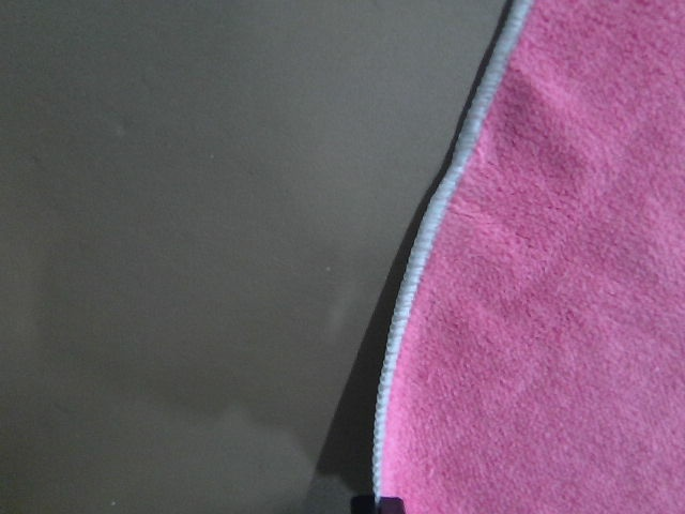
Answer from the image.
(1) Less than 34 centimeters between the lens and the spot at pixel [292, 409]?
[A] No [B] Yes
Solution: B
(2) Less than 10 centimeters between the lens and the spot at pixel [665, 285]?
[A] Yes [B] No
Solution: B
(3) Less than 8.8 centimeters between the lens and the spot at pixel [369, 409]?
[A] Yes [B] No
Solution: B
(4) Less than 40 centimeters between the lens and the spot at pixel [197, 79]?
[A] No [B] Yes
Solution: B
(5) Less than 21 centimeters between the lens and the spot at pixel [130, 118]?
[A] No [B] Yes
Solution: B
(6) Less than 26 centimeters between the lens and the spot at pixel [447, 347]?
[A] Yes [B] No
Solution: A
